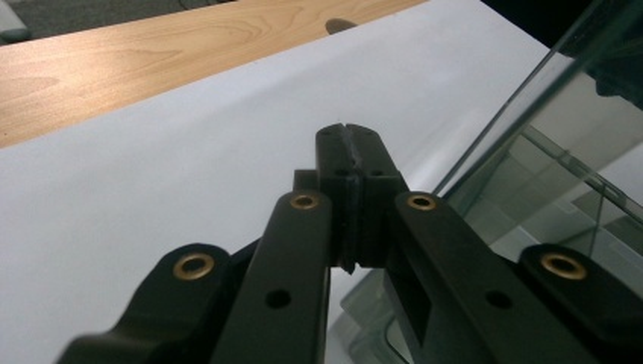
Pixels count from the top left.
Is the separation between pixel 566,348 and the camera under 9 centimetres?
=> yes
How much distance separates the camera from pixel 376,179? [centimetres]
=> 8.8 centimetres
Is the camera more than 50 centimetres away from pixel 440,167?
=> no
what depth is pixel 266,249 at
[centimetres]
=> 6.5 centimetres
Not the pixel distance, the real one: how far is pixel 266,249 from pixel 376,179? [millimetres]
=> 37 millimetres
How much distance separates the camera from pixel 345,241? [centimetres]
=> 9.3 centimetres
